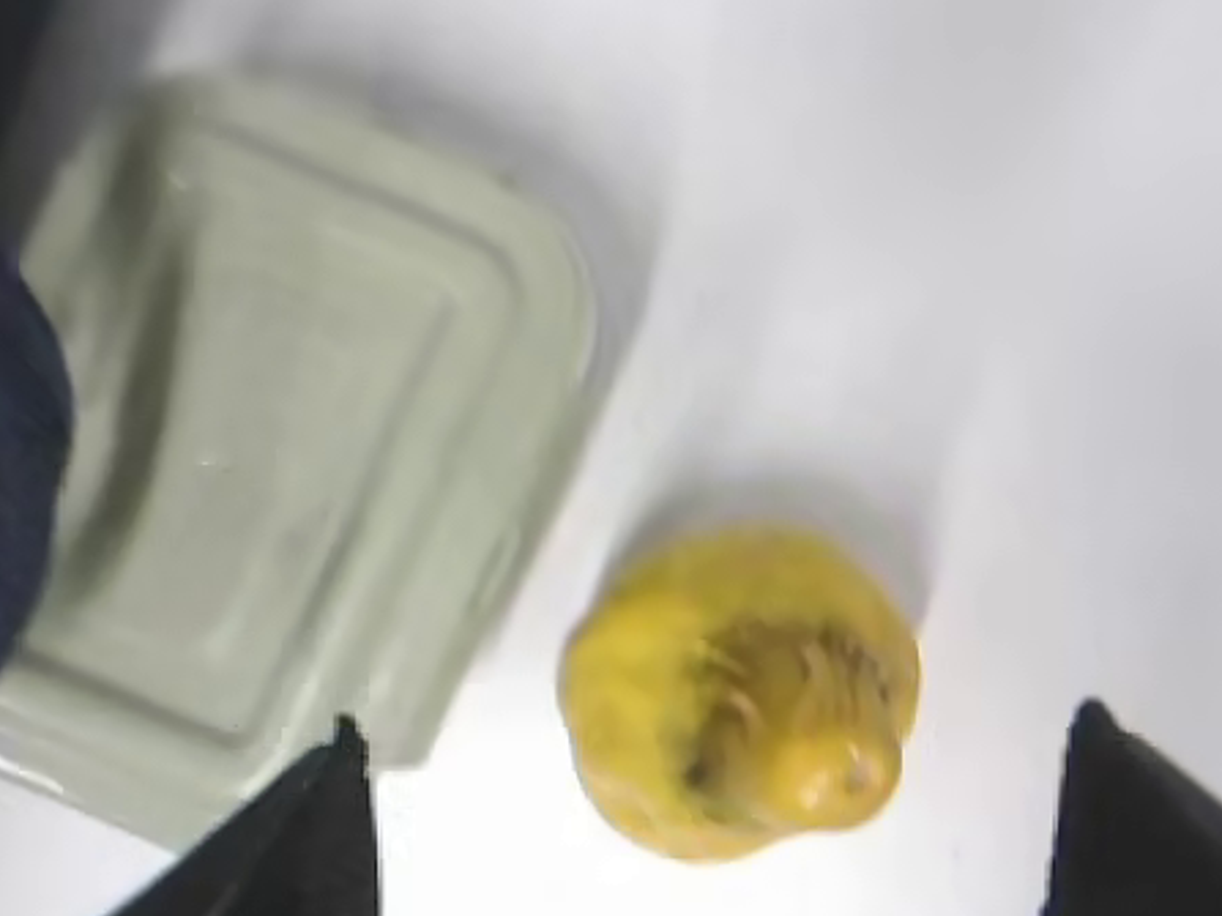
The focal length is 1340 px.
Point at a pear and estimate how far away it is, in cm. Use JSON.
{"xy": [744, 693], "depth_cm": 25.9}
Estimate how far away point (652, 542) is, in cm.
31.9
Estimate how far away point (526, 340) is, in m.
0.262
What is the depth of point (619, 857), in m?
0.321
